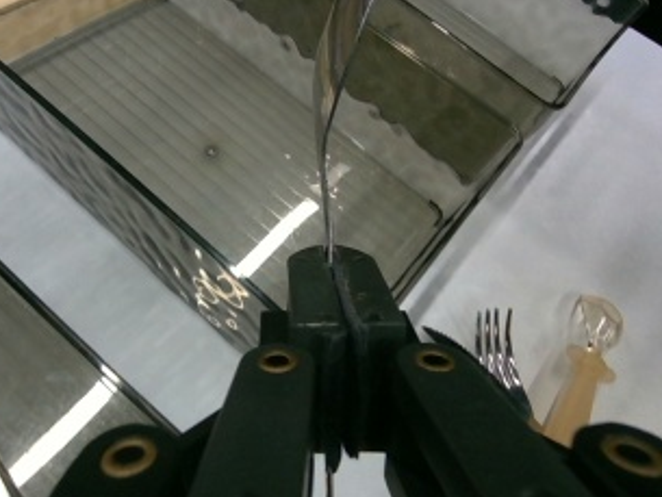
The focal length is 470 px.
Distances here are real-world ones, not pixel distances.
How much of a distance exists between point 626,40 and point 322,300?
0.480 metres

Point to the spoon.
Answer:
(328,122)

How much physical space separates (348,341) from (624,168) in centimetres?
35.8

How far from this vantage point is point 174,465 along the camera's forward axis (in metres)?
0.053

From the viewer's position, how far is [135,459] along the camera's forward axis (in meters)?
0.054

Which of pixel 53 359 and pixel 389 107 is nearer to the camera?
pixel 53 359

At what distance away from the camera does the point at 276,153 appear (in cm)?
28.4

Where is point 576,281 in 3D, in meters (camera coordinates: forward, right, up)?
(0.302, 0.149, -0.020)

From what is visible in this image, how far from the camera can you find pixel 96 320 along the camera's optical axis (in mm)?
214

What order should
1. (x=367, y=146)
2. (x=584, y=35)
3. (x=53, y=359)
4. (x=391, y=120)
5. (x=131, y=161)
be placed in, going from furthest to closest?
(x=584, y=35) → (x=367, y=146) → (x=391, y=120) → (x=131, y=161) → (x=53, y=359)

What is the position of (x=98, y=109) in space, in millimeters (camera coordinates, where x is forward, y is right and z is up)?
(264, -136, 82)

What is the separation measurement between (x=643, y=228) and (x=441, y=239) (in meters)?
0.222

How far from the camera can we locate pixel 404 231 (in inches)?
11.15

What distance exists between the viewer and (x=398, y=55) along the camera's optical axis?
0.246 metres

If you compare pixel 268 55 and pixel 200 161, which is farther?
pixel 268 55

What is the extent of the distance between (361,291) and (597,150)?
0.341m

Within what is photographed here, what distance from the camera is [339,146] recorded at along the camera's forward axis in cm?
29.9

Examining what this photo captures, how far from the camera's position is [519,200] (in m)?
0.320
